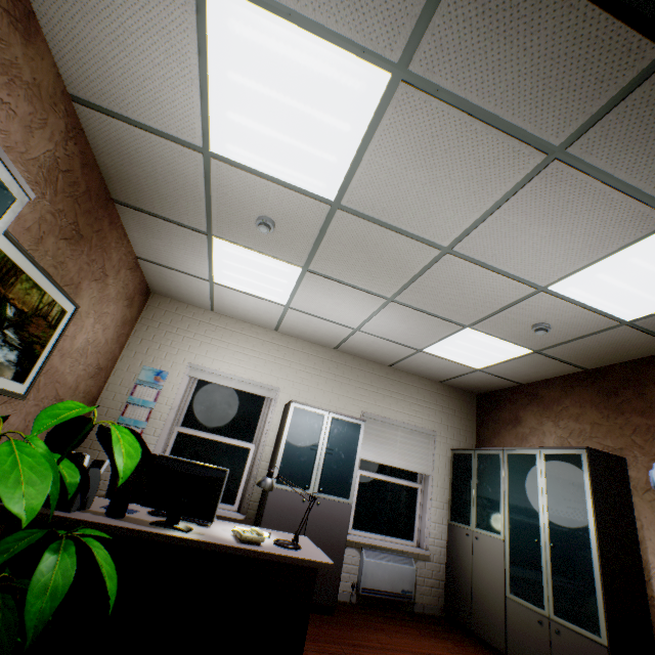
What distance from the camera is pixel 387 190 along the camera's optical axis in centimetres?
233

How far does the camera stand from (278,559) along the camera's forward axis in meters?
2.17

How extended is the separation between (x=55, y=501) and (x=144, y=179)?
2395 mm

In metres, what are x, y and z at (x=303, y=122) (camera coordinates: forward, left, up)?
(2.00, 0.15, 1.25)

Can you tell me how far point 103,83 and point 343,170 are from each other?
158 cm

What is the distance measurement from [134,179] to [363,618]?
5208 millimetres

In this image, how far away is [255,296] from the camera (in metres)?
4.28

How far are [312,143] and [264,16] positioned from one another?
25.9 inches

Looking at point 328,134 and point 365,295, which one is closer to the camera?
point 328,134

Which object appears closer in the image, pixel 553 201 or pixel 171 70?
pixel 171 70

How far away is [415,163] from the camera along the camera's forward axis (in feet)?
6.86

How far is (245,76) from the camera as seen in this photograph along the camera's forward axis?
1.83 meters

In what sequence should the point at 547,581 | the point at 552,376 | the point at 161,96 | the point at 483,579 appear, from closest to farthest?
the point at 161,96 → the point at 547,581 → the point at 483,579 → the point at 552,376

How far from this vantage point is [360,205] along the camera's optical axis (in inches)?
98.3

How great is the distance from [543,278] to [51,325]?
419 centimetres

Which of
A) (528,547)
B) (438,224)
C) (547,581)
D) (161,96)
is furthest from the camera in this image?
(528,547)

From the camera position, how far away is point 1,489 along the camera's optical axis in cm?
119

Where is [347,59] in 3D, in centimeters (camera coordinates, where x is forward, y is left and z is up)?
(166, -10, 135)

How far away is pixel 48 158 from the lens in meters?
2.16

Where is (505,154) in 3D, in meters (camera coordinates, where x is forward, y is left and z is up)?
(1.92, -1.04, 1.02)

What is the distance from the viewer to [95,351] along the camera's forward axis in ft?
12.1

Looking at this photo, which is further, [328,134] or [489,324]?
[489,324]

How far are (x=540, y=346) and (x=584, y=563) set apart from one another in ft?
7.06
